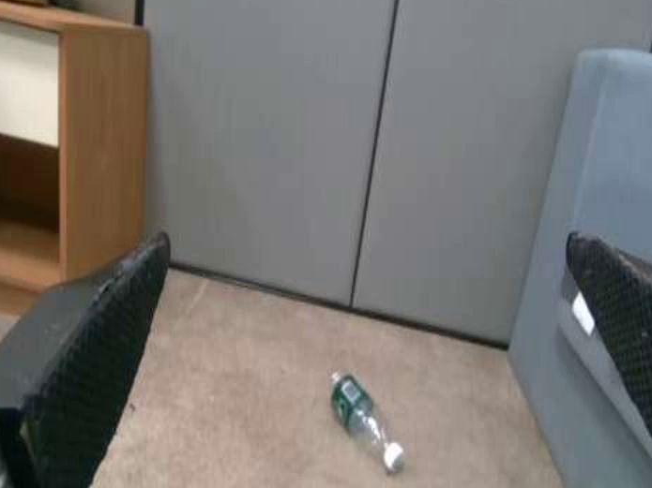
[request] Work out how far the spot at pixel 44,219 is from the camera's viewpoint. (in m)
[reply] Looks like 1.105 m.
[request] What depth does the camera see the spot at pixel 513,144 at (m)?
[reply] Estimated at 1.029 m.
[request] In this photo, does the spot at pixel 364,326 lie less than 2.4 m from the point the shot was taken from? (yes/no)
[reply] yes
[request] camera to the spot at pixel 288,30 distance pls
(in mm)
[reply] It's 1021 mm away.
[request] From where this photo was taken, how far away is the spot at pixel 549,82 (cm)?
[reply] It's about 98.0 cm away.
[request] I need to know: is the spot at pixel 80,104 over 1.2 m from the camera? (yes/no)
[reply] no
